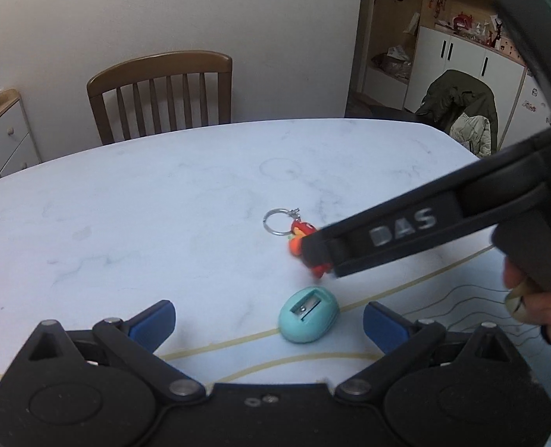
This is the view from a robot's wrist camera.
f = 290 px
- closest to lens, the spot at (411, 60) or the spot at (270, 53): The spot at (270, 53).
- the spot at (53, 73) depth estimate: 26.4 inches.
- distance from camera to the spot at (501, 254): 9.4 inches.
